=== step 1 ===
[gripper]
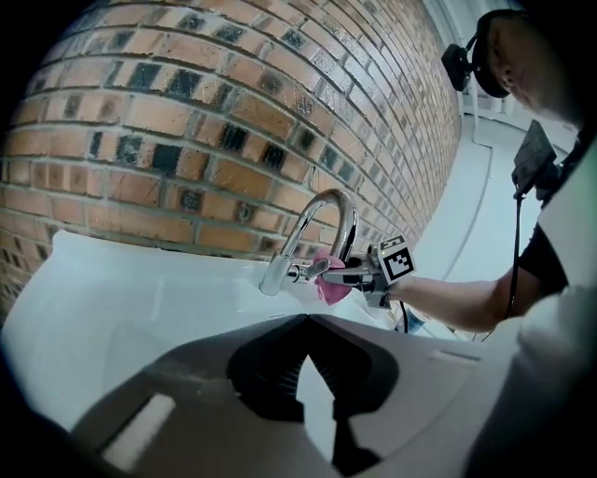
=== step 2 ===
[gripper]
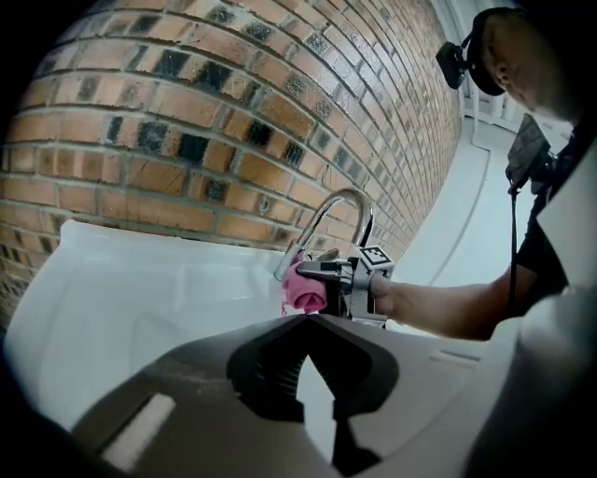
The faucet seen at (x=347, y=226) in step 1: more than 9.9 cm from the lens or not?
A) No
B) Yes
B
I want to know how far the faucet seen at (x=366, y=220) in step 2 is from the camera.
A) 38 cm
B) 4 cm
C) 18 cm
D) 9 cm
C
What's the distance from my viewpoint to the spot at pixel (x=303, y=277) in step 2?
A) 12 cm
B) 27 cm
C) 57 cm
B
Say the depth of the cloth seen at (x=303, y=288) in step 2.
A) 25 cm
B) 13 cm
A
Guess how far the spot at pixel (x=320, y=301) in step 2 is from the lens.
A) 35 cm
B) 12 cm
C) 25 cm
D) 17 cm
C
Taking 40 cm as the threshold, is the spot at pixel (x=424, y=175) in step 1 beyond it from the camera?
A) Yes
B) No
A
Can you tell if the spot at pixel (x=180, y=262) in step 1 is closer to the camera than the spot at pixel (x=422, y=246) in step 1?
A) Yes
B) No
A
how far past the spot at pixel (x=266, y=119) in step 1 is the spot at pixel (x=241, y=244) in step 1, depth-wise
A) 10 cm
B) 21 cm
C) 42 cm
A
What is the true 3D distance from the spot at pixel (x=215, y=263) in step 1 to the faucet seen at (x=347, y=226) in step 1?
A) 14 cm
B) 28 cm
B
